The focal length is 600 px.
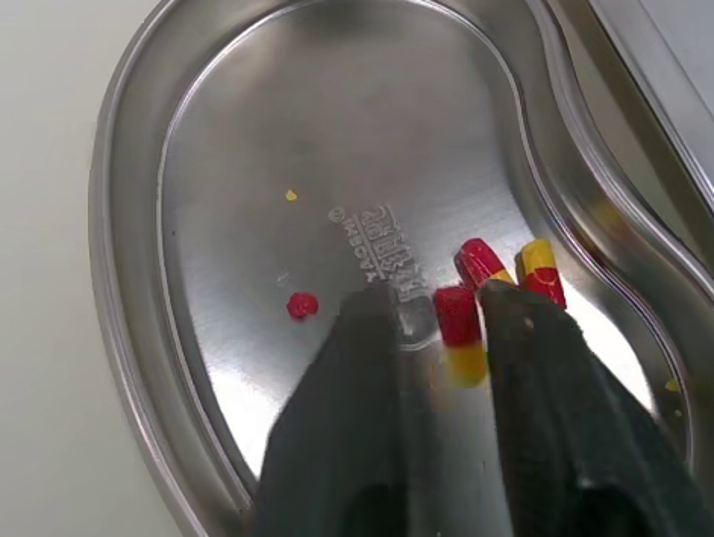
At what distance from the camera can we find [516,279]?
141mm

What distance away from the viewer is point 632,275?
0.13 metres

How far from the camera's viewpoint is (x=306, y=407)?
7.0 cm

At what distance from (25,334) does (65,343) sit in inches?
0.46

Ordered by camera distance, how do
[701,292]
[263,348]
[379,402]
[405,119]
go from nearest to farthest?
[379,402]
[701,292]
[263,348]
[405,119]

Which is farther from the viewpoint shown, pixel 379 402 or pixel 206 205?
pixel 206 205

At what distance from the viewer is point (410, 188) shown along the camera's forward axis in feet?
0.51

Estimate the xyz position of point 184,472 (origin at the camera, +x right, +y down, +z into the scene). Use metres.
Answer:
(-0.034, 0.040, 0.121)

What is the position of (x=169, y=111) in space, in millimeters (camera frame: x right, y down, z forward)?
(-51, -43, 162)

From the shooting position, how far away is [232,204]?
0.514 feet

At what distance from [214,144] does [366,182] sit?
1.70 inches

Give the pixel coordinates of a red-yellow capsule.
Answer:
(458, 331)

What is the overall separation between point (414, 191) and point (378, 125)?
0.075ft

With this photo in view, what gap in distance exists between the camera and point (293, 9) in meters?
0.17

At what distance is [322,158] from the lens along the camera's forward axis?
159 millimetres

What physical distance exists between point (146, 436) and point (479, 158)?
4.00 inches

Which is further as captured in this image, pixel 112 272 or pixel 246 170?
pixel 246 170

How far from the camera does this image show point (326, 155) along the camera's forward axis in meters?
0.16
